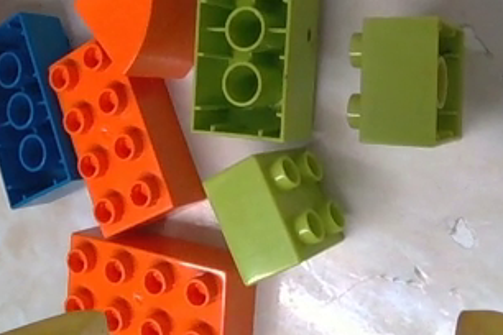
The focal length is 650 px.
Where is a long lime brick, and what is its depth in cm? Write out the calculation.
Pixel: (258, 27)
Edge pixels: (197, 25), (318, 31)
Size in pixels = sqrt((318 - 197)^2 + (31 - 25)^2) = 121 px
Physical size ≈ 3.6 cm
Distance from the camera = focal length * physical size / size in pixels = 650 * 3.6 / 121 = 19.3 cm
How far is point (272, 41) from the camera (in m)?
0.187
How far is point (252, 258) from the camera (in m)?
0.175
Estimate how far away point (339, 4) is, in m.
0.198
